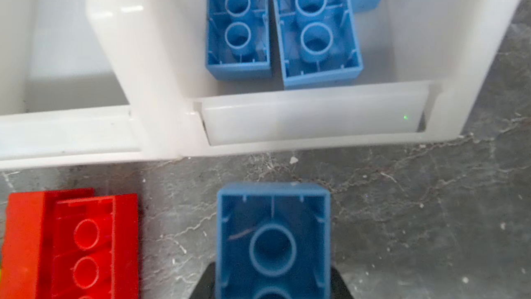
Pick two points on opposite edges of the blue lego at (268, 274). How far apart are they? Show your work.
Physical span ~ 3.1 cm
Edges: (216, 274), (329, 274)
Span in pixels = 329 - 216 = 113 px
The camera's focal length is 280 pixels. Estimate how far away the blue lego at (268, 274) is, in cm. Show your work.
Distance from the camera = focal length * physical span / span in pixels = 280 * 3.1 / 113 = 7.7 cm
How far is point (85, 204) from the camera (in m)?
0.136
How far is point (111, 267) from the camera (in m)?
0.126
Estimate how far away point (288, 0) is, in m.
0.124
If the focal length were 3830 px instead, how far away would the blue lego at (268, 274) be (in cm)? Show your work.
Distance from the camera = focal length * physical span / span in pixels = 3830 * 3.1 / 113 = 105.1 cm
